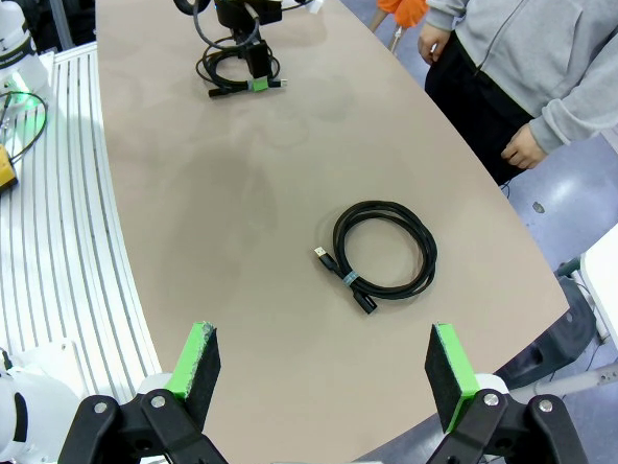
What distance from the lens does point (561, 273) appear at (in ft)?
5.25

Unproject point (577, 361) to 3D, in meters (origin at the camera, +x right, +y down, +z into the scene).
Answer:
(1.265, 0.601, 1.386)

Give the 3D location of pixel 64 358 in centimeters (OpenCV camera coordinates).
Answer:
(-38.9, 19.9, 48.8)

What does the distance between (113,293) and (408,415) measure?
1.598 ft

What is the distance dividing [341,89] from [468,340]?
479 mm

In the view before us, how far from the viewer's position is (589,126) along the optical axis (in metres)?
0.62

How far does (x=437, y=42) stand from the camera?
879 millimetres

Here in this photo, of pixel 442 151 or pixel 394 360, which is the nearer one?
pixel 394 360

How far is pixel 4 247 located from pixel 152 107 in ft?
1.32

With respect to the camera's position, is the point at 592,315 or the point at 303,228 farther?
the point at 592,315

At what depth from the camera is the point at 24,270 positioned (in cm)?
55.1

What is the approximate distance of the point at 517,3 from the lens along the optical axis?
0.61m

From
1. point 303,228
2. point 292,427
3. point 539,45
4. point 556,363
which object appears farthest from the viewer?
point 556,363

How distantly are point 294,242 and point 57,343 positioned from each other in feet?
1.38

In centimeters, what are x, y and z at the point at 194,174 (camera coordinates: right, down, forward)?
(-16.5, -8.4, 52.6)

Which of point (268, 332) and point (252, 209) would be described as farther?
point (252, 209)

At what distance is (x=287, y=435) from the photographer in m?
0.38

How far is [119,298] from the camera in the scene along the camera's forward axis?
1.844ft

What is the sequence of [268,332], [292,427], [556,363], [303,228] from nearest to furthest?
[292,427]
[268,332]
[303,228]
[556,363]

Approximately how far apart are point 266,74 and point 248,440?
0.49 m

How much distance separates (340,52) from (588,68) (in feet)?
1.75

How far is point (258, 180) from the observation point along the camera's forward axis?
1.764 ft

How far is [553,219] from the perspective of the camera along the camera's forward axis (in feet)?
5.99
